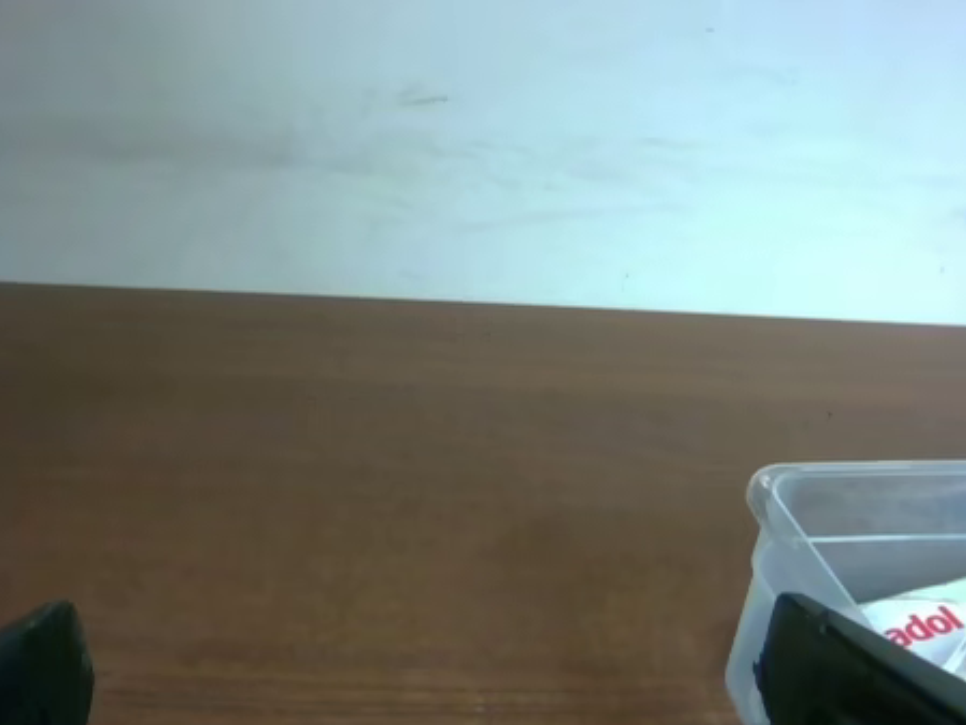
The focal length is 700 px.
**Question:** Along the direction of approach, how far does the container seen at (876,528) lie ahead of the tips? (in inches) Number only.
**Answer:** 6

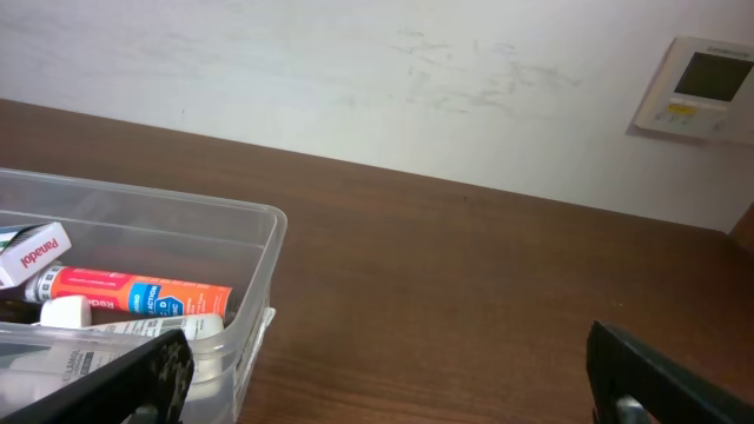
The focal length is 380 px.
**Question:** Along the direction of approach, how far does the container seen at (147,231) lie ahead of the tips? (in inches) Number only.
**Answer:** 7

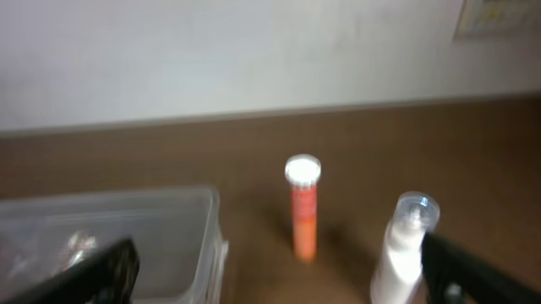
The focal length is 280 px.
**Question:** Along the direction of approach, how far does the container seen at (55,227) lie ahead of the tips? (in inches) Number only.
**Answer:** 8

